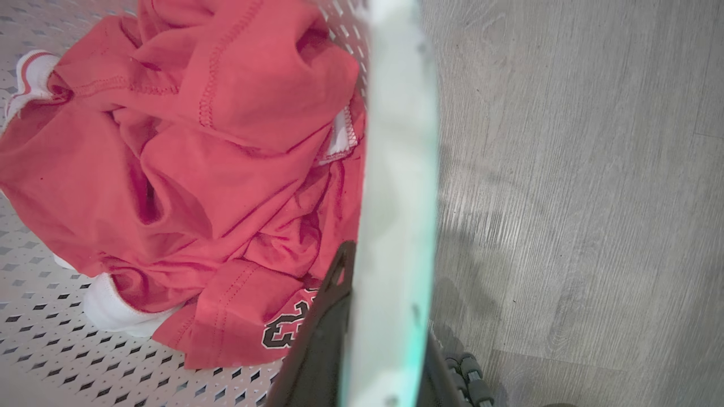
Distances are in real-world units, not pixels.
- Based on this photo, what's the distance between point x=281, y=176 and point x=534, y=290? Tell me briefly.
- They're about 36.4 centimeters apart.
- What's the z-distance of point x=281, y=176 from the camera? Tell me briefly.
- 13.2 centimeters from the camera.
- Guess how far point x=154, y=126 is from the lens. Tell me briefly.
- Close to 13.5 centimeters.
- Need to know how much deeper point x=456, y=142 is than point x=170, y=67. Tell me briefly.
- Around 21.8 centimeters, I think.
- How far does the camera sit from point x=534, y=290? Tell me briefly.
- Roughly 35.1 centimeters.
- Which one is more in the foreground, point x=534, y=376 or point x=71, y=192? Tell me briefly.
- Closer: point x=71, y=192
